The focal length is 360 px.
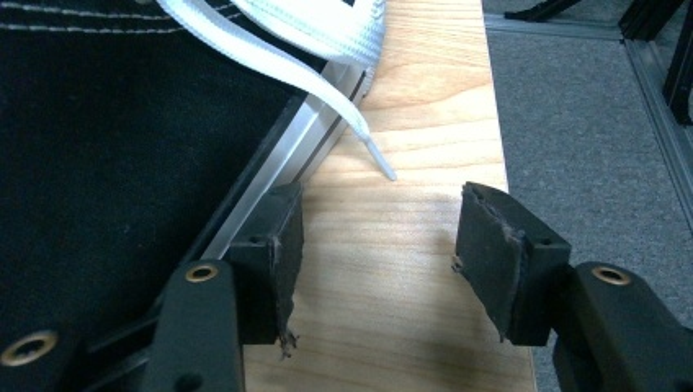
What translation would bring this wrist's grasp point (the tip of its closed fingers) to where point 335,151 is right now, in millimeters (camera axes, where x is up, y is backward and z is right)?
(23, -17, -12)

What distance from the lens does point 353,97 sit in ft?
0.421

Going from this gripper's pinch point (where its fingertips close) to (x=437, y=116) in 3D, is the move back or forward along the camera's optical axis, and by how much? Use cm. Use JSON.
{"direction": "forward", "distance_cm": 2.5}

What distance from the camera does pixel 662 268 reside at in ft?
2.381

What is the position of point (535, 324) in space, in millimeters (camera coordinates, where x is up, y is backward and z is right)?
(-26, -71, 38)

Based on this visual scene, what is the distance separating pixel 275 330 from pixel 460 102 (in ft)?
0.371

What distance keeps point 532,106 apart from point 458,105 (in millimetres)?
955

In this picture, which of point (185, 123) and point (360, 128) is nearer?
point (185, 123)

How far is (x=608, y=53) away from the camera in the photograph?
3.474 feet

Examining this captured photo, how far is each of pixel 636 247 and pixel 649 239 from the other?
0.040 meters

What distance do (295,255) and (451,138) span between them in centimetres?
8.0

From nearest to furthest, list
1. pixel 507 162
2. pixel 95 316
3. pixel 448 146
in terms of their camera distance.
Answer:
pixel 95 316 < pixel 448 146 < pixel 507 162

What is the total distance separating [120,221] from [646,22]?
1.438 m

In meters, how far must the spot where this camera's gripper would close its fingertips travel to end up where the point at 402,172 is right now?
0.022

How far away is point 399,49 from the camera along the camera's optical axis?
15.8 centimetres

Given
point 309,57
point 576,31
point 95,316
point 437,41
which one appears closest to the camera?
point 95,316

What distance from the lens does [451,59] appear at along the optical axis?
0.154 m

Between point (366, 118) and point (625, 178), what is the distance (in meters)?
0.956

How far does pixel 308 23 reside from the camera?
0.305 ft

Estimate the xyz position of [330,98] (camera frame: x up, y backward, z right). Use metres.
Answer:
(0.026, -0.097, -0.004)

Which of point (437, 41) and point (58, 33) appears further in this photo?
point (437, 41)

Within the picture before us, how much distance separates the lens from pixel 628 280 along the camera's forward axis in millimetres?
62

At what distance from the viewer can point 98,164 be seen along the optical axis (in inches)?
2.46

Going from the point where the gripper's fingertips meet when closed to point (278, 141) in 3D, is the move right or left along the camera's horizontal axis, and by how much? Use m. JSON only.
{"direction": "left", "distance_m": 0.027}

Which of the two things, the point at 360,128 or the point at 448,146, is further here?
the point at 448,146

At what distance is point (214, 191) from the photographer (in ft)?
0.264

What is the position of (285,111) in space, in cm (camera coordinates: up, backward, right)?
(2.3, -9.6, -1.6)
